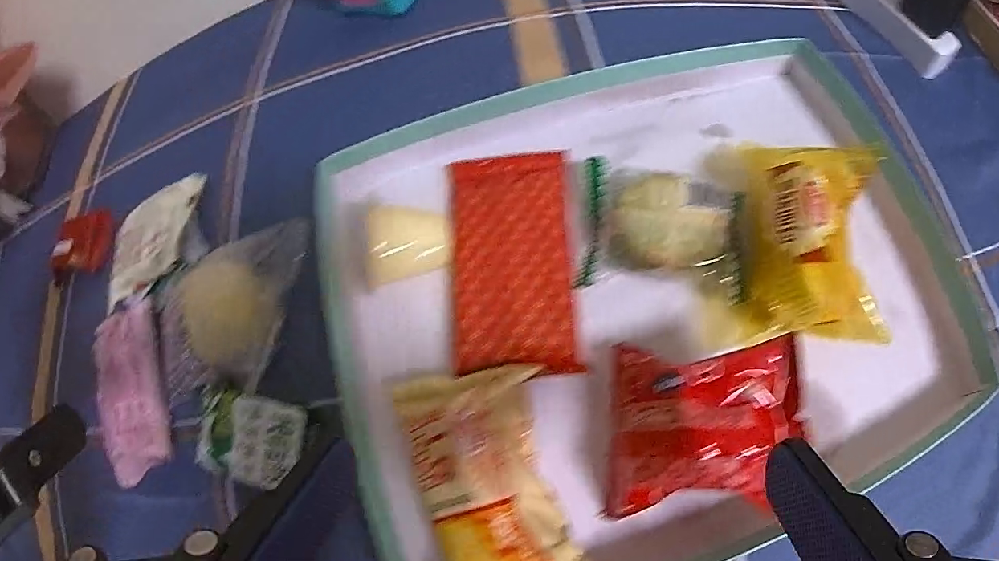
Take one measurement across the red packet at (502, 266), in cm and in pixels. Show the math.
Real size ≈ 5.5 cm
Edges: (451, 270), (571, 261)
Apparent size = √((571 - 451)² + (270 - 261)²) = 120 px
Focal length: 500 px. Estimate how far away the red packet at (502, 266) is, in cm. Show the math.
Distance from the camera = focal length × real size / apparent size = 500 × 5.5 / 120 = 22.9 cm
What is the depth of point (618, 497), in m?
0.183
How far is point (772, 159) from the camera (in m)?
0.206
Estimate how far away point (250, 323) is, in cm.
20.3
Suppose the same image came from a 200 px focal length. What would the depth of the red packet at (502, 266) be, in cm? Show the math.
Distance from the camera = focal length × real size / apparent size = 200 × 5.5 / 120 = 9.2 cm
